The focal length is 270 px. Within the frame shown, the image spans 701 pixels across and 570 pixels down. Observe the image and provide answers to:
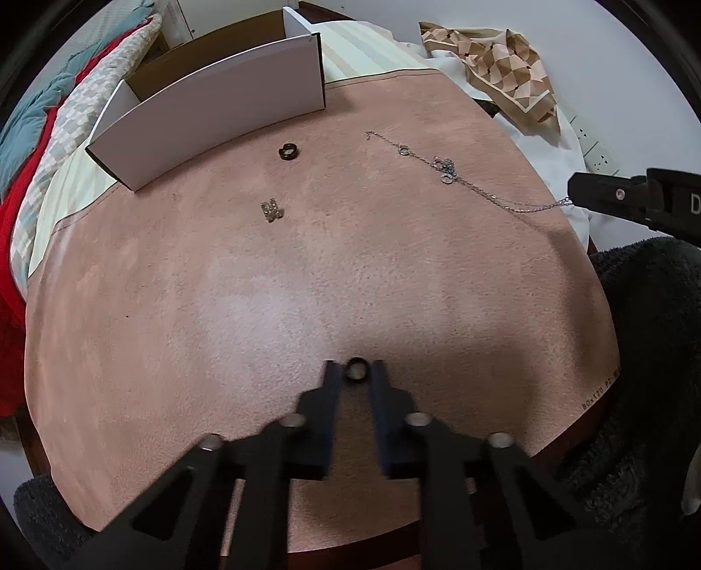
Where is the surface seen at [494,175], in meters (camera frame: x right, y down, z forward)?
(0.101, -0.087, 0.158)

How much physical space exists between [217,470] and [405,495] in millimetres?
103

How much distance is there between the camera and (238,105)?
5.52 inches

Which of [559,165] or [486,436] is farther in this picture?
[559,165]

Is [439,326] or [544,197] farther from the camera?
[544,197]

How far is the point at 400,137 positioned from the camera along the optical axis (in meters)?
0.165

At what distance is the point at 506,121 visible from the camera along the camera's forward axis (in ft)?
1.556

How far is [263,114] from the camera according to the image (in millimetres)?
157

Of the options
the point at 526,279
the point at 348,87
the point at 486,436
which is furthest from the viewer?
the point at 348,87

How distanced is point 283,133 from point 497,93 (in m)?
0.655

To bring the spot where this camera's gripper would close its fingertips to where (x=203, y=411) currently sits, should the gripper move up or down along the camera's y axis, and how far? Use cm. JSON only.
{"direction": "down", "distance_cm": 2.8}

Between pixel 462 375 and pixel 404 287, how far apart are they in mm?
56

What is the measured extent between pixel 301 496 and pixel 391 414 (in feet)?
0.268

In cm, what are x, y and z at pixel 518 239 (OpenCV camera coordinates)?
(10.6, -3.8, 14.6)

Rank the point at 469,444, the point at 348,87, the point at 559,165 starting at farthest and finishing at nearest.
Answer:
the point at 559,165 > the point at 348,87 > the point at 469,444

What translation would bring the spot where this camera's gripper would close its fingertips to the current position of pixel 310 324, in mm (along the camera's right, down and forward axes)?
(-21, -22, 4)

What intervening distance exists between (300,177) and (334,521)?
0.671 ft

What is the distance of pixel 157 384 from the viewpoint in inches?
4.96

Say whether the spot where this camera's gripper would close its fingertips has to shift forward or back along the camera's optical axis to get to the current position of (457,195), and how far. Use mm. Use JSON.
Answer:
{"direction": "forward", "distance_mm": 23}

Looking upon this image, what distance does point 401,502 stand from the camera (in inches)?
4.40

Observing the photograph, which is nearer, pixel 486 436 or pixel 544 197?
pixel 486 436

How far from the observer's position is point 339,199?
0.152 meters

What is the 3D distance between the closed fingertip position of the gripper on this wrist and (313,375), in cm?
2.0

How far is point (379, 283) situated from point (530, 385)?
10.7 centimetres

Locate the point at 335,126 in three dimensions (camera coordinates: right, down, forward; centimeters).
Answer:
(-1.3, -12.6, 16.8)

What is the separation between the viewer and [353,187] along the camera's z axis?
15.4 cm

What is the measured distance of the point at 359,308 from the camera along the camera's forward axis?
0.137 meters
